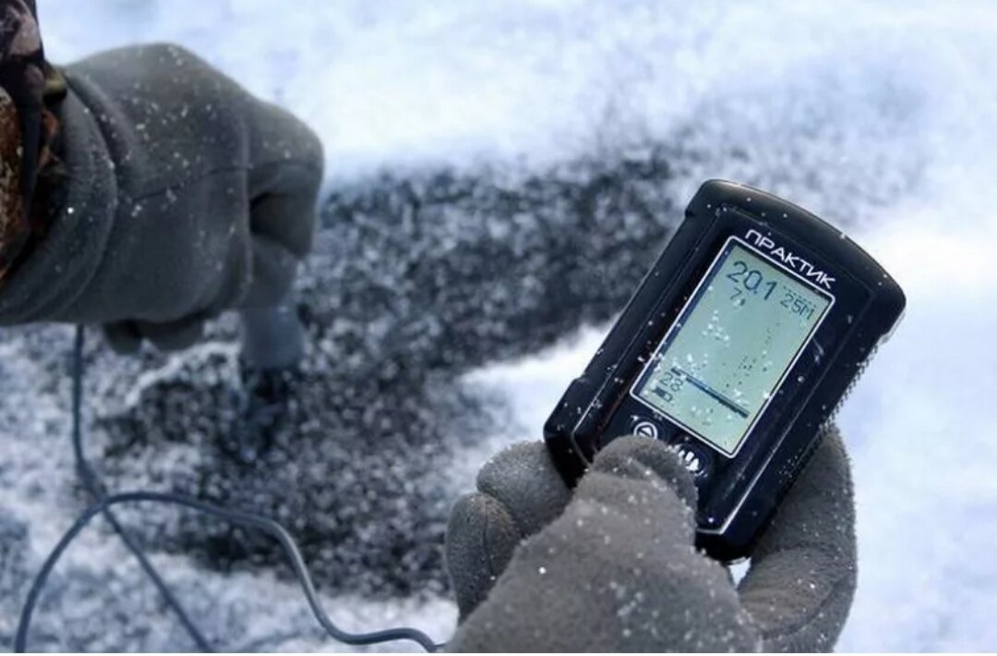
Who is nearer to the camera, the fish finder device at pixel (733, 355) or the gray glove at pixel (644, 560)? the gray glove
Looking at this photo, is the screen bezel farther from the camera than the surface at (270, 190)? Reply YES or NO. NO
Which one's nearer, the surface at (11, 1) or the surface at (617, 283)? the surface at (11, 1)
